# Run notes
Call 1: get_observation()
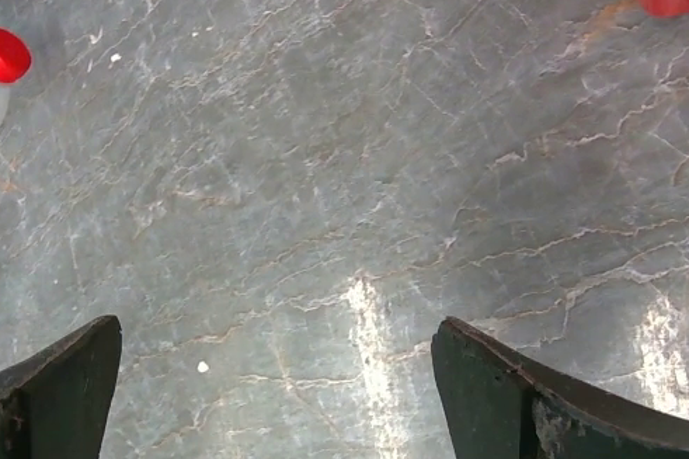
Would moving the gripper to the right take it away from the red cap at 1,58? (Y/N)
Y

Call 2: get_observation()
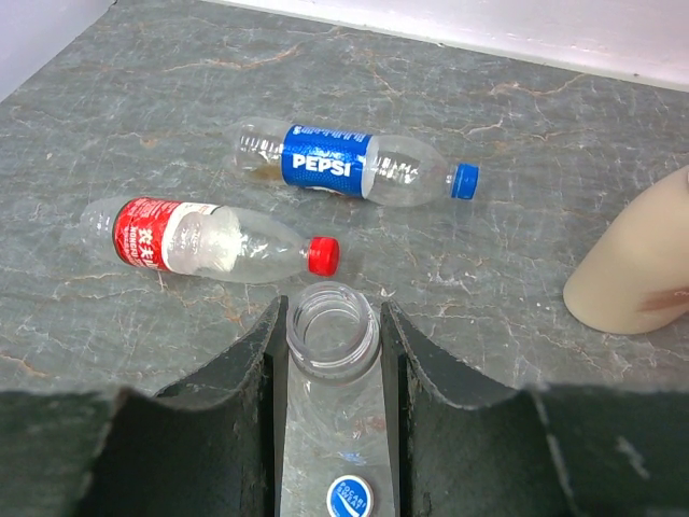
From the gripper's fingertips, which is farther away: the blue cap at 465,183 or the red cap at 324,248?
the blue cap

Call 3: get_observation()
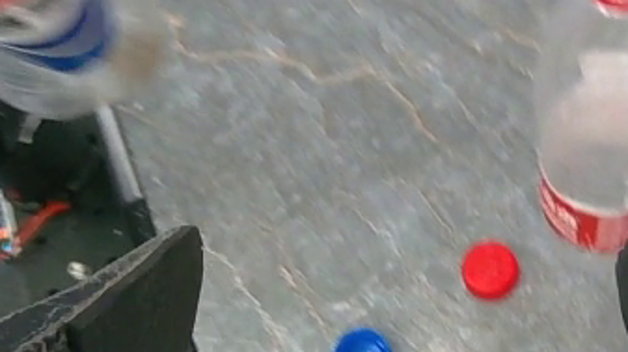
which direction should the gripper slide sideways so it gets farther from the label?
left

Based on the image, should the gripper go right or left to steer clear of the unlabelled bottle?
left

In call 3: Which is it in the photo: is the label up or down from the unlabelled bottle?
down

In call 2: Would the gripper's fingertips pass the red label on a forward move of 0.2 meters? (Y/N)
Y

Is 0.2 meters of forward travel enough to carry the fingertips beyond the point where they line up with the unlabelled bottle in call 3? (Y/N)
Y

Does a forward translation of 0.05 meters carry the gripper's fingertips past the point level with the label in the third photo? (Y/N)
N

